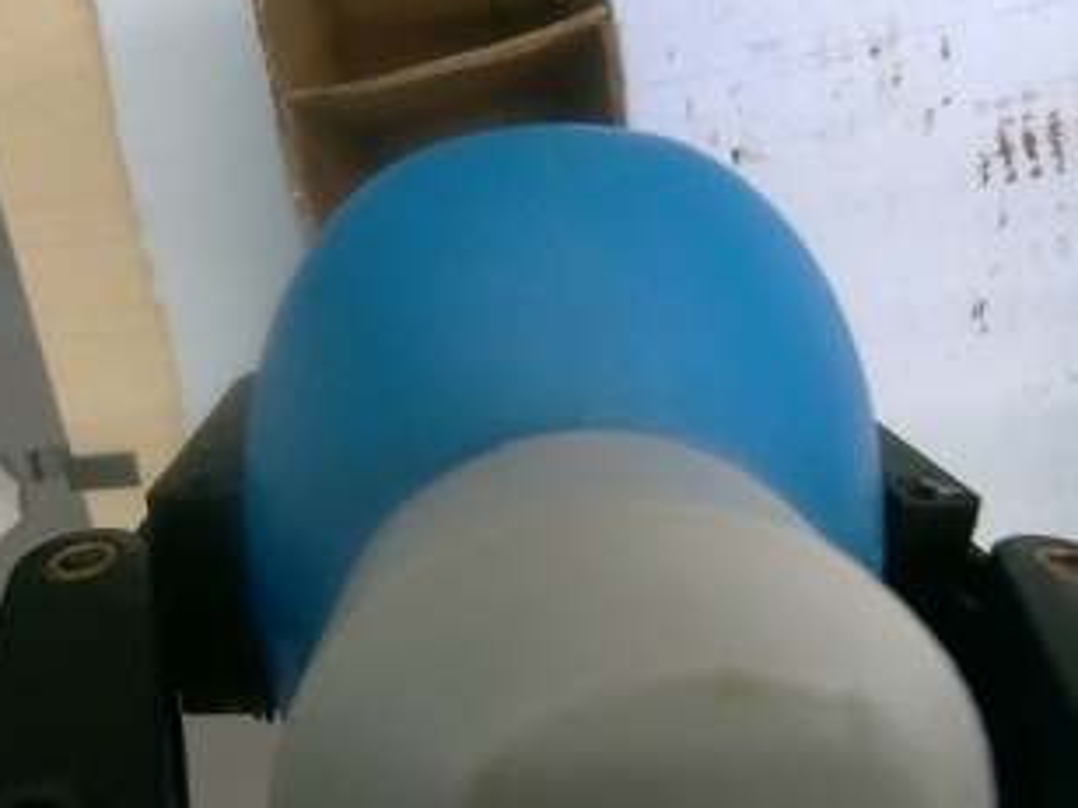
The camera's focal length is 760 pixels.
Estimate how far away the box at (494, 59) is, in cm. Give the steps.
Physical size: about 9.8 cm
Edges: (278, 103), (614, 36)
Apparent size = sqrt((614 - 278)^2 + (103 - 36)^2) = 343 px
Distance = focal length * physical size / apparent size = 760 * 9.8 / 343 = 21.7 cm
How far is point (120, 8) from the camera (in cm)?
38.4
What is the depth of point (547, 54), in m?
0.227
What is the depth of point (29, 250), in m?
0.427
